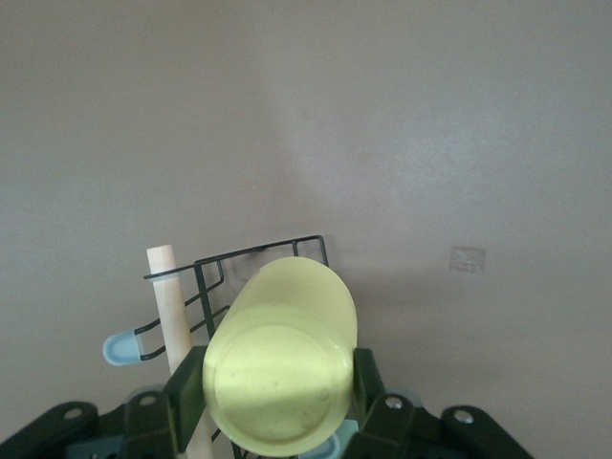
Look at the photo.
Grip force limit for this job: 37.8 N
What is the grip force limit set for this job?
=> 37.8 N
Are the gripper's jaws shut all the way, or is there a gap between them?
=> The gripper is partly open, with its jaws on either side of a cup.
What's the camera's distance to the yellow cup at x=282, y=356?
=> 0.129 metres
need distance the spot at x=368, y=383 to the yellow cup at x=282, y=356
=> 0.031 metres
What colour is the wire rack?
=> The wire rack is black.
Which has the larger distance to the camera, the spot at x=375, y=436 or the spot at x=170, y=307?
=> The spot at x=170, y=307
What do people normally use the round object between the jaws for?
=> It looks like a cup, which is normally used for drinking.
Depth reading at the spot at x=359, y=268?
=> 0.347 metres
